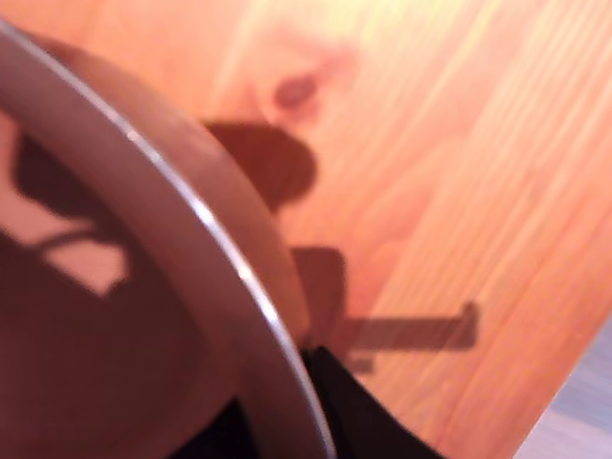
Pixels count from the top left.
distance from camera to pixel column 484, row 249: 26.2 cm
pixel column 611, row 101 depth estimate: 24.4 cm
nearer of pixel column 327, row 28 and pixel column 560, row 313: Pixel column 327, row 28
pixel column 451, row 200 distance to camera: 25.6 cm
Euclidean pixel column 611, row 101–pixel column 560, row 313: 8.7 cm
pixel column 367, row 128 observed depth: 24.7 cm
